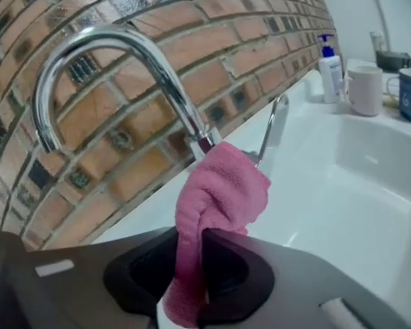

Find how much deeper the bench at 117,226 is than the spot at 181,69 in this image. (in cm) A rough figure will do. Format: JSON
{"estimate_cm": 3}
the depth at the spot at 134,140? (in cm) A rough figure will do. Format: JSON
{"estimate_cm": 17}
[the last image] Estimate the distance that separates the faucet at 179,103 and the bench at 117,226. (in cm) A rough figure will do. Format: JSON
{"estimate_cm": 25}
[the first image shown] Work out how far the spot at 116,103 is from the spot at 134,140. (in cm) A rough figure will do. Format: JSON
{"estimate_cm": 6}
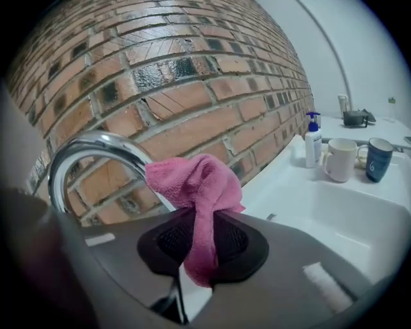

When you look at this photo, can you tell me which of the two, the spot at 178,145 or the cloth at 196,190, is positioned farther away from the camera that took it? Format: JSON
{"estimate": "spot at 178,145"}
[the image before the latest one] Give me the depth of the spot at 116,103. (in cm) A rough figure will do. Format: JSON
{"estimate_cm": 14}
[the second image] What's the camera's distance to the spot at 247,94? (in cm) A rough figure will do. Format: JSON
{"estimate_cm": 20}
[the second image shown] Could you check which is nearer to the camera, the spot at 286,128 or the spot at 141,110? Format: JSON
{"estimate": "spot at 141,110"}
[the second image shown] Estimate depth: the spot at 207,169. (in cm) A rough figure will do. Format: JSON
{"estimate_cm": 10}
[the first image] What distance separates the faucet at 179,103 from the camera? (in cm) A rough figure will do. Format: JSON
{"estimate_cm": 12}
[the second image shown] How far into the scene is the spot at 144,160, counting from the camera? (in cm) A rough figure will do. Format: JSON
{"estimate_cm": 8}
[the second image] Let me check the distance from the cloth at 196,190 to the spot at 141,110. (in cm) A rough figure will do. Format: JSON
{"estimate_cm": 15}
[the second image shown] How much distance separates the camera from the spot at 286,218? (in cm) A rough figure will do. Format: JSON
{"estimate_cm": 17}
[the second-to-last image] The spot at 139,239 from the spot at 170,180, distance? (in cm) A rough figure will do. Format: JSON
{"estimate_cm": 16}
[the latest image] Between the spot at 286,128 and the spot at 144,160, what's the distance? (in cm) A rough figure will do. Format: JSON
{"estimate_cm": 44}
